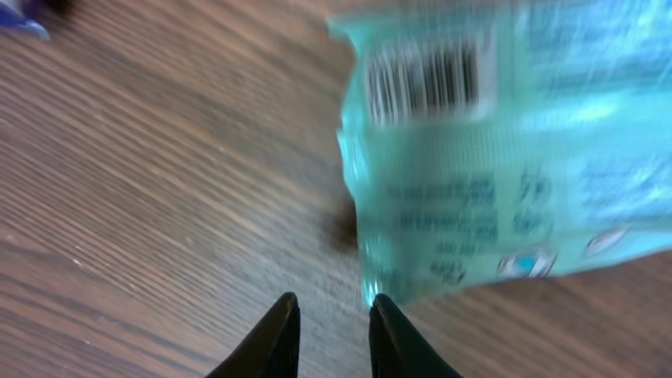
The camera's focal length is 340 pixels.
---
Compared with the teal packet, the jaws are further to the left in the image.
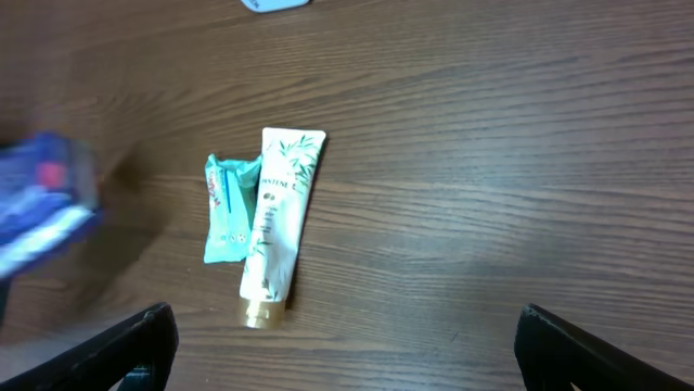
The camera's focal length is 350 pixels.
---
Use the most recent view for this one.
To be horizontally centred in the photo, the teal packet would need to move right.
